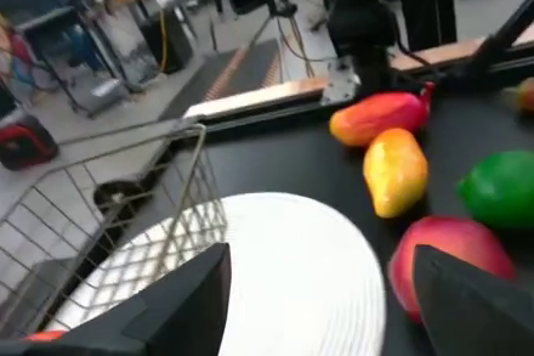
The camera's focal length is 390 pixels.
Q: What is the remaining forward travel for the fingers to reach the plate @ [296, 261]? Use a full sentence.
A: The forward distance from the fingertips along the gripper's axis to the plate @ [296, 261] is 24.5 centimetres.
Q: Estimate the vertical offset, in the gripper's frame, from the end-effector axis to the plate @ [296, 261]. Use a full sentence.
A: In the tool frame, the vertical correction needed to align with the plate @ [296, 261] is 14.2 centimetres down.
